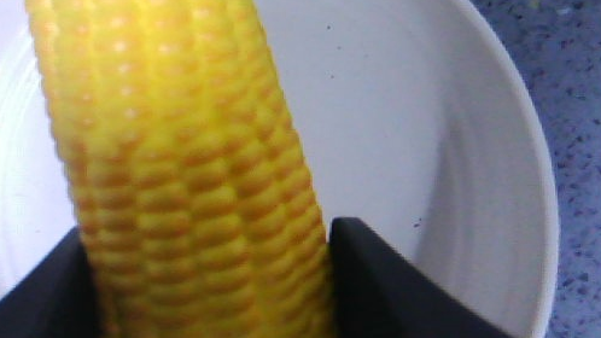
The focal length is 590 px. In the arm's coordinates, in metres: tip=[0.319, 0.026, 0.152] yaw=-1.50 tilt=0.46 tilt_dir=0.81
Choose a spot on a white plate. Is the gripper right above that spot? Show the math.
White plate: pixel (414, 114)
Where the gripper would land: (214, 262)
Gap right in the picture ~ 0.039 m
Gap up in the picture ~ 0.029 m
Picture right, in the arm's axes = (cos(yaw), sin(yaw)) = (cos(-1.50), sin(-1.50)) = (0.071, -0.997)
Picture up, in the arm's axes = (-sin(yaw), cos(yaw)) = (0.997, 0.071)
Move = gap right * picture right + gap up * picture up = 0.039 * (0.071, -0.997) + 0.029 * (0.997, 0.071) = (0.032, -0.037) m
Goal = tip + move = (0.319, 0.026) + (0.032, -0.037) = (0.351, -0.011) m
Length of the move = sqrt(0.032**2 + (-0.037)**2) = 0.049 m
Lined up (within 0.02 m)? 0.049 >= 0.02, so no
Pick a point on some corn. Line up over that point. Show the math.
Corn: pixel (178, 144)
Where the gripper would land: (214, 262)
Gap right in the picture ~ 0.001 m
Gap up in the picture ~ 0.027 m
Picture right, in the arm's axes = (cos(yaw), sin(yaw)) = (cos(-1.50), sin(-1.50)) = (0.071, -0.997)
Picture up, in the arm's axes = (-sin(yaw), cos(yaw)) = (0.997, 0.071)
Move = gap right * picture right + gap up * picture up = 0.001 * (0.071, -0.997) + 0.027 * (0.997, 0.071) = (0.027, 0.001) m
Goal = tip + move = (0.319, 0.026) + (0.027, 0.001) = (0.346, 0.027) m
Length of the move = sqrt(0.027**2 + 0.001**2) = 0.027 m
Already lined up (within 0.02 m)? 0.027 >= 0.02, so no
